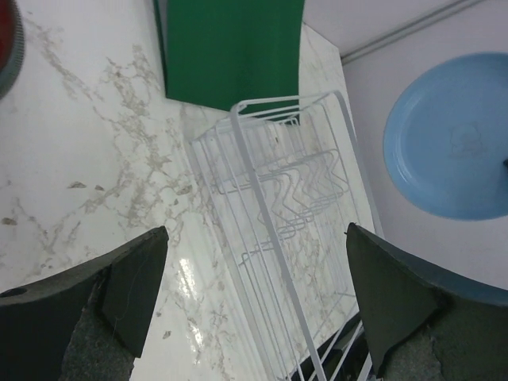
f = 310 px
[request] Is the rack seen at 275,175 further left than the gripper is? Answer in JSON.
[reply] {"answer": false}
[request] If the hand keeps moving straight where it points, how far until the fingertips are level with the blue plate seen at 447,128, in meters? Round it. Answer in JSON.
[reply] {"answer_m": 0.23}
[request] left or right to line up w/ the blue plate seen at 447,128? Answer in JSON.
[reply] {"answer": "right"}
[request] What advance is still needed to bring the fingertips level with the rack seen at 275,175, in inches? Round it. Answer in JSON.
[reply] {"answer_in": 11}
